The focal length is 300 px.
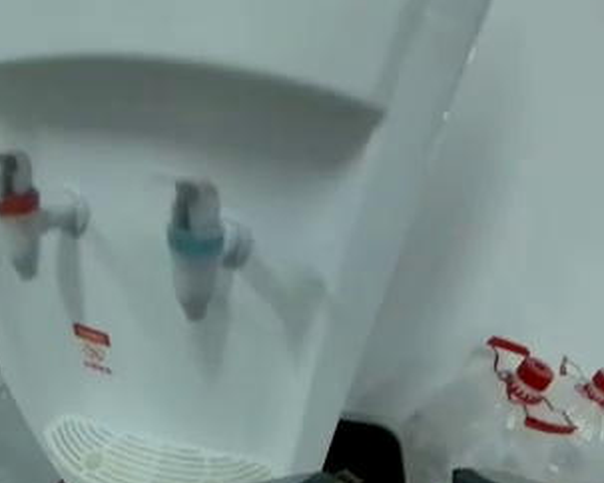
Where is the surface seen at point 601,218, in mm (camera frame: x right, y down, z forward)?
(538, -85, 394)

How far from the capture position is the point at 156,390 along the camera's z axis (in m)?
0.23

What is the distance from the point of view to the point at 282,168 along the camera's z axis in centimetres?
15.8

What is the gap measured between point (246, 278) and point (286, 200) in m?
0.06

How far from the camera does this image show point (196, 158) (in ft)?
0.53

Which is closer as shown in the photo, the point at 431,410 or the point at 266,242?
the point at 266,242

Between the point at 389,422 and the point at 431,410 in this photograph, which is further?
the point at 389,422

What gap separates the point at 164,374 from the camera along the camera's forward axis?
0.22 metres

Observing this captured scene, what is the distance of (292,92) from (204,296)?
102 mm

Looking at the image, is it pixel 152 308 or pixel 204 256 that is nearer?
pixel 204 256

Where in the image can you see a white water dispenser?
[240,26]

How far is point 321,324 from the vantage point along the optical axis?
167 millimetres

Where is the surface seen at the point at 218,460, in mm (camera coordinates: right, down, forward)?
(-88, 187, 231)

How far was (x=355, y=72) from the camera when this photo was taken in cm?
12.1

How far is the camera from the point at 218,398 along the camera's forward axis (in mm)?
219

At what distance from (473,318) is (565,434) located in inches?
10.23

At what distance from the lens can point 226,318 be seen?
0.652ft

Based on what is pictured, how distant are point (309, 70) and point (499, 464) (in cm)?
51.4
